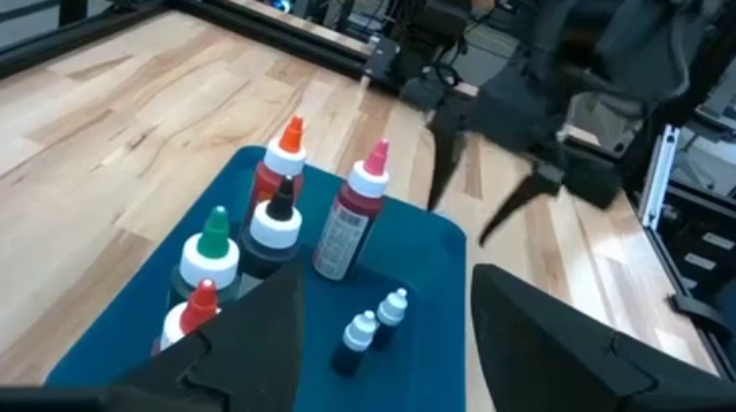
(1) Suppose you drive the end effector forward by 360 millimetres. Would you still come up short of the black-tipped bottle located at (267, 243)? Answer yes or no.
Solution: No.
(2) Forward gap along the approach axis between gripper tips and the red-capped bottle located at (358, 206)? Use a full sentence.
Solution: Depth-wise, along the approach, the red-capped bottle located at (358, 206) lies in front of the fingers by 252 millimetres.
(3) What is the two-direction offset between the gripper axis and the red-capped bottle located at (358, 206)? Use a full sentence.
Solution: Move the gripper 2 millimetres to the left and 75 millimetres down.
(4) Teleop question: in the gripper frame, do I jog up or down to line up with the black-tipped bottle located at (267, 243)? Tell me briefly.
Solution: The gripper should go down.
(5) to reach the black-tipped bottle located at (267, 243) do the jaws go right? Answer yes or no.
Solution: No.
